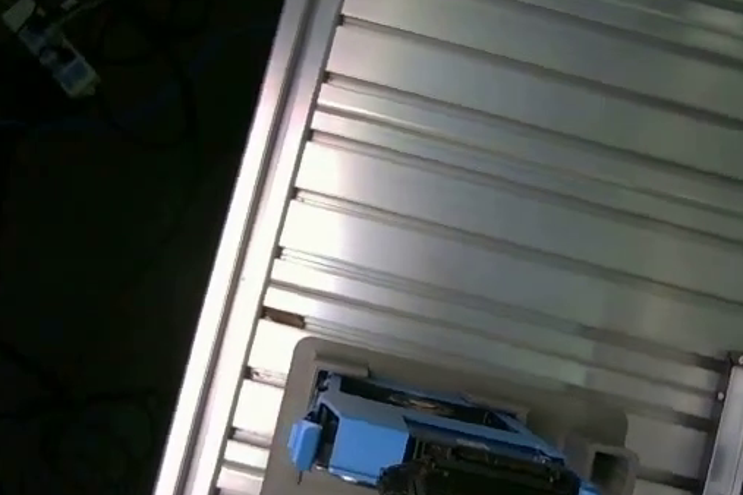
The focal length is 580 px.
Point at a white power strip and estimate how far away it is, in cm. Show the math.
Location: (43, 37)
Endpoints: (13, 4), (91, 93)
Size in pixels = √((91 − 13)² + (93 − 4)²) = 118 px
Actual size ≈ 23.8 cm
Depth = focal length × actual size ÷ size in pixels = 580 × 23.8 ÷ 118 = 117.0 cm
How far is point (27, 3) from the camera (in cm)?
117.1
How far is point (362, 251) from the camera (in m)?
0.374
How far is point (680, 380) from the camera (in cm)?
37.5
